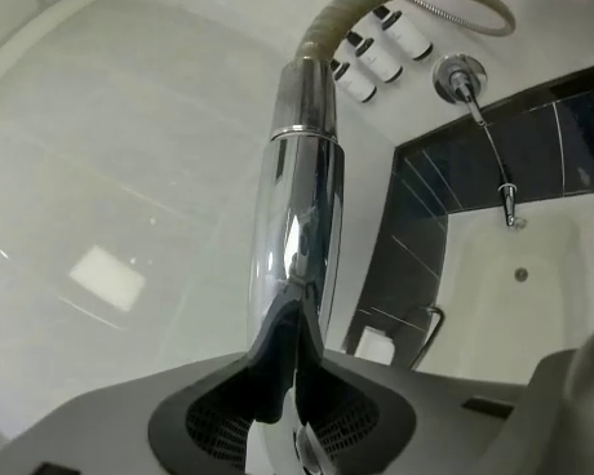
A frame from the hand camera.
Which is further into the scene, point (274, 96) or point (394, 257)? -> point (394, 257)
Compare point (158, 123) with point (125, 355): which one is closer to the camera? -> point (125, 355)
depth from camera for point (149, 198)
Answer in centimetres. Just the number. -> 29.2
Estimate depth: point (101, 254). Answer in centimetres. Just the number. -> 24.1
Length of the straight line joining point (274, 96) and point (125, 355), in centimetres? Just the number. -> 65.9
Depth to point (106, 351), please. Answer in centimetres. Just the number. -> 22.0
